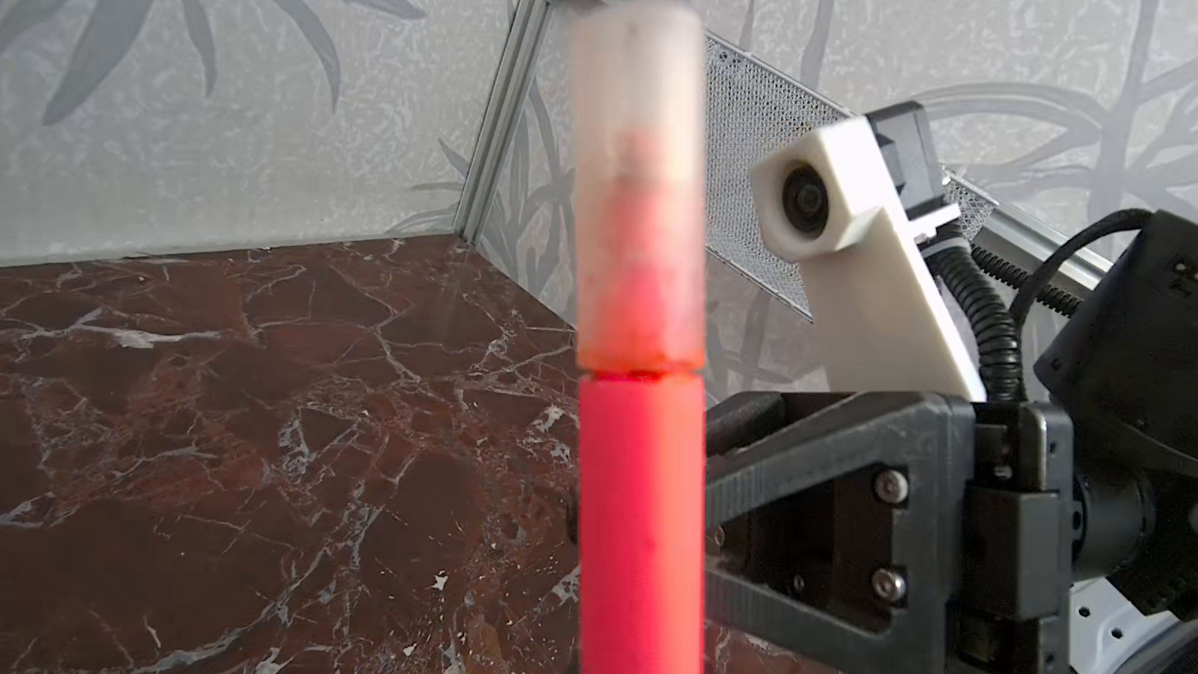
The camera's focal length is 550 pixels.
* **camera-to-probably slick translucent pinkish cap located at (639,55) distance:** 5.5 centimetres
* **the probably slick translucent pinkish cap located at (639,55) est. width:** 1.3 centimetres
